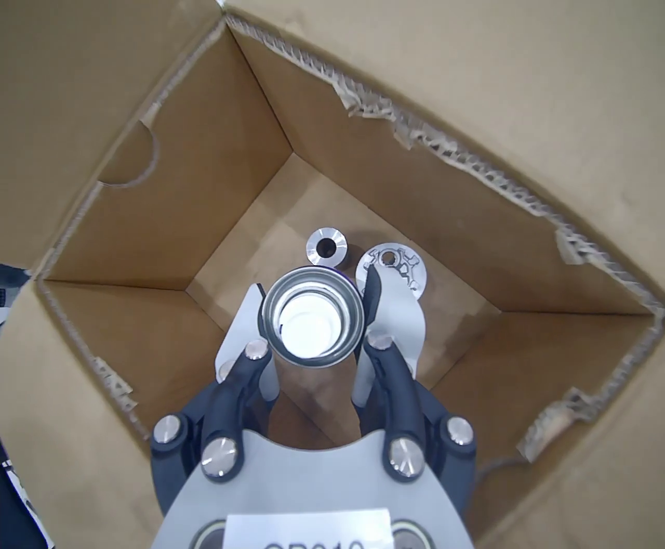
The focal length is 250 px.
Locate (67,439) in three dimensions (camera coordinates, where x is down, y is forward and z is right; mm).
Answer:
(100, 141, -155)

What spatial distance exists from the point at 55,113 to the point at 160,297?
17.7cm

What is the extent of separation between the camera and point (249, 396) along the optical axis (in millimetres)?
77

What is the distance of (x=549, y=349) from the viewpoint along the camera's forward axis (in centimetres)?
14.6

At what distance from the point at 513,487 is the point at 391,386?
100mm

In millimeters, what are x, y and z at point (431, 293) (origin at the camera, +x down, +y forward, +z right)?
(22, 255, 111)

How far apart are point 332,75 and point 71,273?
237mm

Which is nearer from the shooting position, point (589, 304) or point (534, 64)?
point (534, 64)

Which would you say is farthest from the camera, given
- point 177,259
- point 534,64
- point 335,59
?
point 177,259

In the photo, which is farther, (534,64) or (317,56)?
(317,56)

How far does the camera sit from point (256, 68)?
0.599 feet

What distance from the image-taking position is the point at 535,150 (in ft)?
0.328

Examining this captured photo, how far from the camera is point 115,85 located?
0.143 metres

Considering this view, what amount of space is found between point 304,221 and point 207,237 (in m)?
0.112

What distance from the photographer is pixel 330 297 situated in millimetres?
102

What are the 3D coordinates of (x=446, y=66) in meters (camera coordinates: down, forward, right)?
(-0.097, 0.109, 0.058)

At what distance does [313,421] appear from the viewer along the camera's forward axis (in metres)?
0.268

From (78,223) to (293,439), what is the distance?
24.7cm

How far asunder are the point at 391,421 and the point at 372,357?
22mm

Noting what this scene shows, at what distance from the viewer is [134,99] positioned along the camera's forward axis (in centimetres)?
15.4

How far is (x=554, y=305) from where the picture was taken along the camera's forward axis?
6.22 inches

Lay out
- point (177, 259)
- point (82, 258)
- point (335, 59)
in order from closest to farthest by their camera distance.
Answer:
point (335, 59), point (82, 258), point (177, 259)

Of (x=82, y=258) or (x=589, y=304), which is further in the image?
(x=82, y=258)
